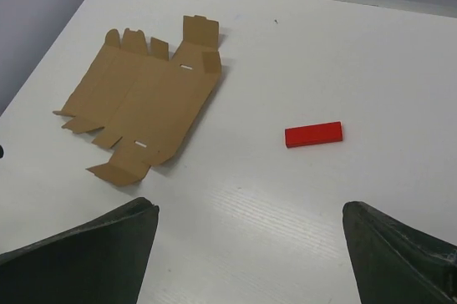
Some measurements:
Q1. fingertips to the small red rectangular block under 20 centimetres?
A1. No.

